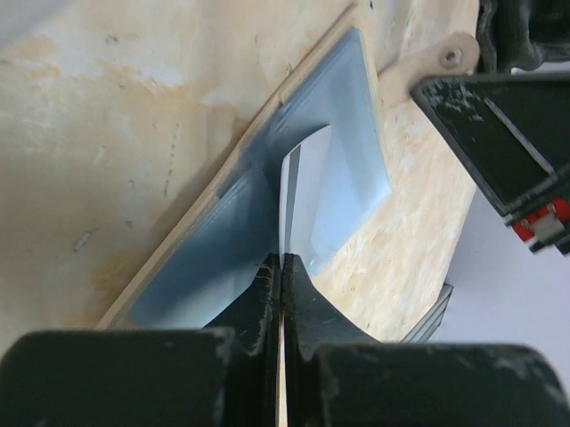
Q1. Camera distance of the spot at pixel (329, 112)? Round it.
A1. Estimated at 17 centimetres.

Q2. Camera distance of the spot at pixel (163, 294)? Round it.
A2. Its depth is about 13 centimetres.

Q3. Tell me which of the spot at pixel (380, 199) and the spot at pixel (109, 205) is more distant from the lens.
A3. Probably the spot at pixel (380, 199).

Q4. Quick sanity check: the spot at pixel (253, 47) more than 6 centimetres out from the camera?
A4. yes

Q5. Check which of the spot at pixel (288, 127) and the spot at pixel (86, 76) is farther from the camera.
A5. The spot at pixel (288, 127).

